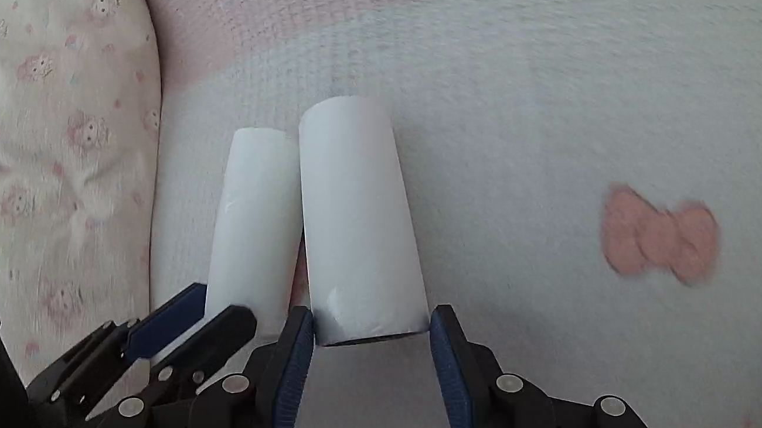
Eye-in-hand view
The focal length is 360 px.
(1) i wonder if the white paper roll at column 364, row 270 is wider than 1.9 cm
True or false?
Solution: True.
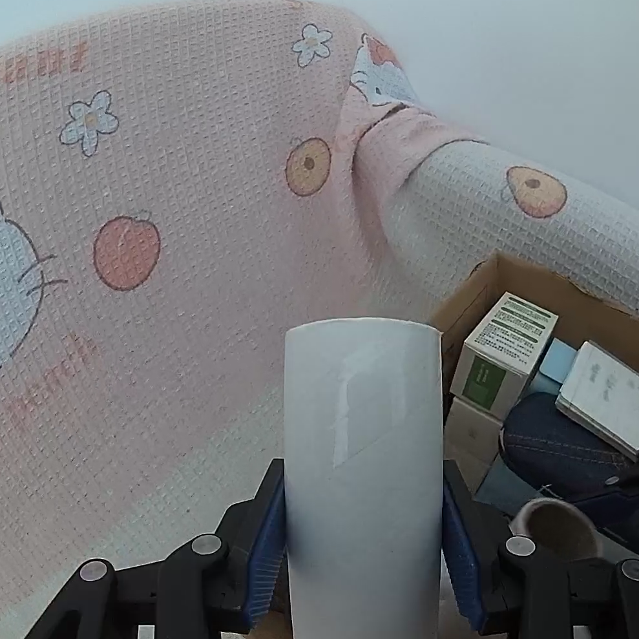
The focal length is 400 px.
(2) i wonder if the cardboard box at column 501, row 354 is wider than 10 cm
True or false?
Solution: False.
